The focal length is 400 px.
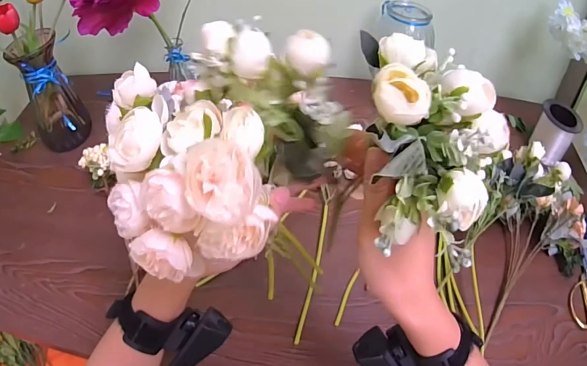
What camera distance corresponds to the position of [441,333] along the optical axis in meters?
0.261

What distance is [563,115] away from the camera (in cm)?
60.9

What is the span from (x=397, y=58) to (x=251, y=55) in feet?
0.251

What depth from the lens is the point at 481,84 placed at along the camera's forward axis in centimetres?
17.5

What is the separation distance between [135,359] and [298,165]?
8.08 inches

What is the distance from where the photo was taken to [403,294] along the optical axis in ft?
0.798

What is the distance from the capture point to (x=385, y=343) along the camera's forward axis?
0.994ft

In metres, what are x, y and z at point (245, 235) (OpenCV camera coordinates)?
(-0.022, 0.025, 0.188)

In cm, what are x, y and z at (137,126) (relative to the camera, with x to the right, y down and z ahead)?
(-7.8, -2.9, 19.1)

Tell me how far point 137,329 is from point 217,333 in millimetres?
67

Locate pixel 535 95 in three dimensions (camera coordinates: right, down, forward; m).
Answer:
(0.548, -0.189, 0.768)

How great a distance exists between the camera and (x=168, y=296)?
28.8 cm

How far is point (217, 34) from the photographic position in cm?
22.5

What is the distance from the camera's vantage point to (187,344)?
31.3 cm

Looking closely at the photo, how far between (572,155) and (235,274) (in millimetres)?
724

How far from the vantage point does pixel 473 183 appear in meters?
0.177
